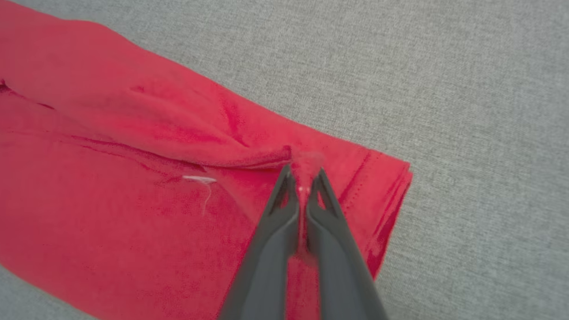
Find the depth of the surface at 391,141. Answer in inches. 6.0
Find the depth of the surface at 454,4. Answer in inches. 6.7
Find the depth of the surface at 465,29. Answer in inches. 6.5
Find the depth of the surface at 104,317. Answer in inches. 6.1
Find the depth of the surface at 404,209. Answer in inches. 5.6
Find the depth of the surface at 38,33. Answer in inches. 7.3
